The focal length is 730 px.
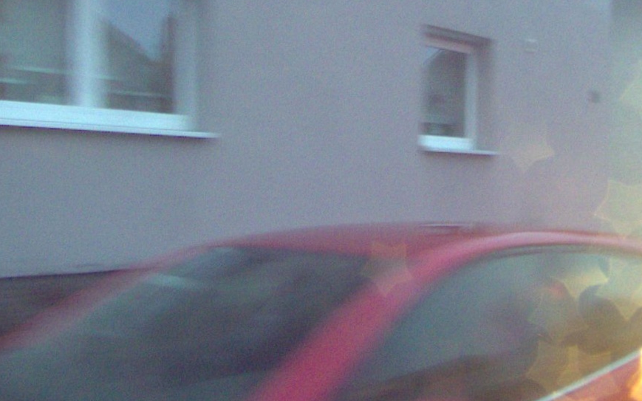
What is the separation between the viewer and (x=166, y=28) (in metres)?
6.50

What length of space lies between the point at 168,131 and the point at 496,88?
14.5 ft

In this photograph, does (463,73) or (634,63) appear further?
(634,63)

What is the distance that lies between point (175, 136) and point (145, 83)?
67 cm

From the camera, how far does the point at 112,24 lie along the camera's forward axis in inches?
239

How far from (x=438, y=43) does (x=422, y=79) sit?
457 mm

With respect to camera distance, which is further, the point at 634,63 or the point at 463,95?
the point at 634,63

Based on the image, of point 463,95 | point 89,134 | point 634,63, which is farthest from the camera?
point 634,63

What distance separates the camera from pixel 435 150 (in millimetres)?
8023

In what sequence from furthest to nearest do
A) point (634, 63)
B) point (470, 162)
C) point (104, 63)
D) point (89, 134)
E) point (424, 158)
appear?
point (634, 63)
point (470, 162)
point (424, 158)
point (104, 63)
point (89, 134)

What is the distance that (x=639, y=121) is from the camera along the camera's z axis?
50.5 ft

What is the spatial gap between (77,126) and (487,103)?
508cm

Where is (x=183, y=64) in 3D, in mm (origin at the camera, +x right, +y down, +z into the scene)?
(-1187, -1116, 6262)

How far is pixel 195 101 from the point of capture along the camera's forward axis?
20.8ft

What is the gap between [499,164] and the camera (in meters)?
8.74

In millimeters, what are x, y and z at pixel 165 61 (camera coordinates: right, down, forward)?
(-1363, -1155, 6331)

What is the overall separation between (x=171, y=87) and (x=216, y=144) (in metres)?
0.68

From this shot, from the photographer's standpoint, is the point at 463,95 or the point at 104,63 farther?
the point at 463,95

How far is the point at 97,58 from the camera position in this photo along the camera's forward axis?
5789 mm

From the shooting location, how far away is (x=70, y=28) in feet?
18.7

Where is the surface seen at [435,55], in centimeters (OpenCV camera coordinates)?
(135, -165, 875)

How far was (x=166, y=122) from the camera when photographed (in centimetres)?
616

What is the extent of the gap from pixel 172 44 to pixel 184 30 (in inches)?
9.2
